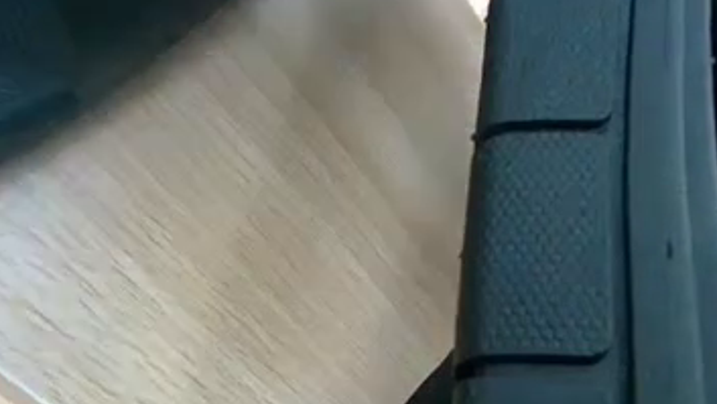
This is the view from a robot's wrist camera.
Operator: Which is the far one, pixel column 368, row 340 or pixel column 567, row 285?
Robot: Pixel column 368, row 340.
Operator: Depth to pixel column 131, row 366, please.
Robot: 13.1cm.
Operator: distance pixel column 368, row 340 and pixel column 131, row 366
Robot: 6.1cm.
